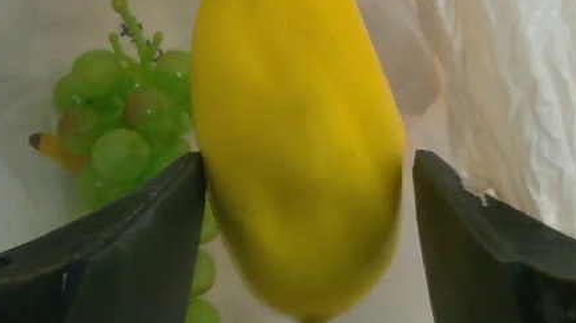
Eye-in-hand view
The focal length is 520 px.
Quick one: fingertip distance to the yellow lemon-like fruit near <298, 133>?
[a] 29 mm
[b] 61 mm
a
